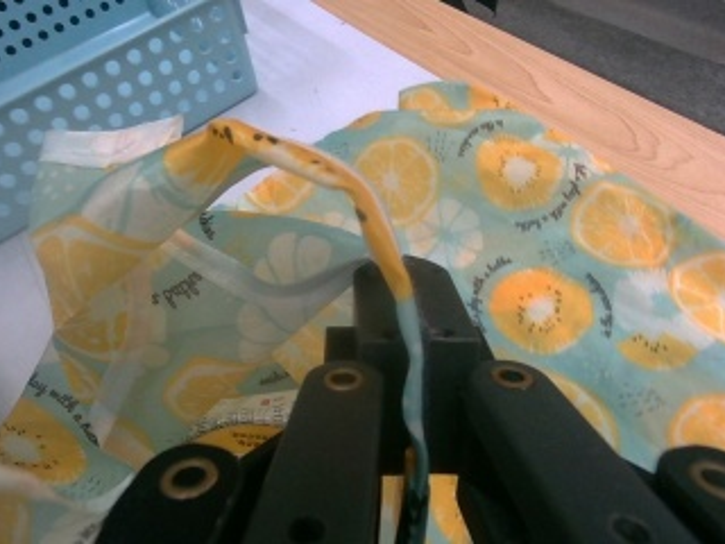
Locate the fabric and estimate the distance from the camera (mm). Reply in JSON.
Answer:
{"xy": [372, 227], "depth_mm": 85}

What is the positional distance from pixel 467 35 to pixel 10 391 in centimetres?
41.5

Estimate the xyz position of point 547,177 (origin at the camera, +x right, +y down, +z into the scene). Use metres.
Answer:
(0.100, -0.051, 0.267)

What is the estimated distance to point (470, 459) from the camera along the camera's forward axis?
0.241 ft

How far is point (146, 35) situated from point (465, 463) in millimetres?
307

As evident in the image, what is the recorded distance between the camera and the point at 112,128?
311mm

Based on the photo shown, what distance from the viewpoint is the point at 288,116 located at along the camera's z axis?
35.5 cm

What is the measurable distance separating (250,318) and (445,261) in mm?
133

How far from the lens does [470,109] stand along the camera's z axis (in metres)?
0.29

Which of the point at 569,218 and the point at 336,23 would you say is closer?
the point at 569,218

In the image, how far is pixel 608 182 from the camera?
10.35 inches

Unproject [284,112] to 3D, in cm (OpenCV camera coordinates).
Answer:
(-5.7, -11.7, 35.9)

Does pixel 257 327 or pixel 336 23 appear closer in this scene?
pixel 257 327

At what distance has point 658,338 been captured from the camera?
0.757ft

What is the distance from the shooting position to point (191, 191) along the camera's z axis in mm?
114

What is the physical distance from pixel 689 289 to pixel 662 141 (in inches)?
5.21

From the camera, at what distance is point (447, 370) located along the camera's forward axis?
0.254 ft

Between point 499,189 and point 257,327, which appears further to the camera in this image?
point 499,189
